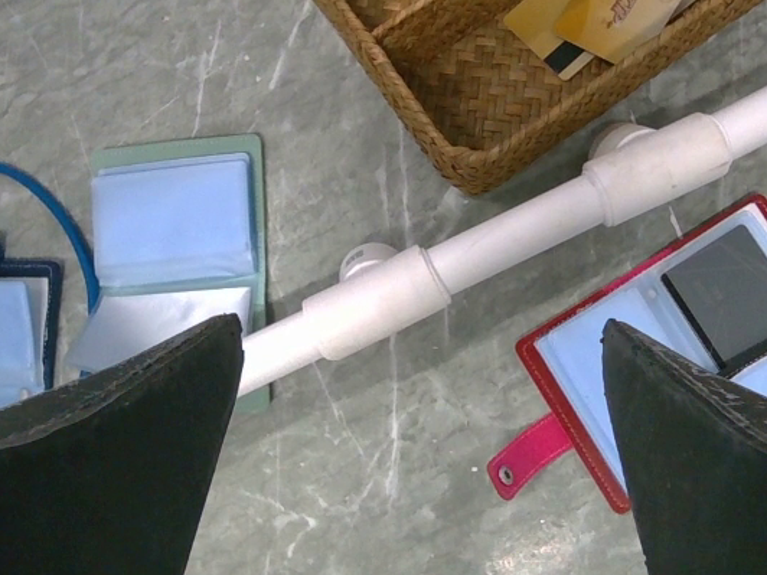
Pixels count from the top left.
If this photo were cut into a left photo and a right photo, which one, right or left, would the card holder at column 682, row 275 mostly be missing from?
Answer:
left
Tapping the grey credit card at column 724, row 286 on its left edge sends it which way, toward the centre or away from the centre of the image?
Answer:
away from the centre
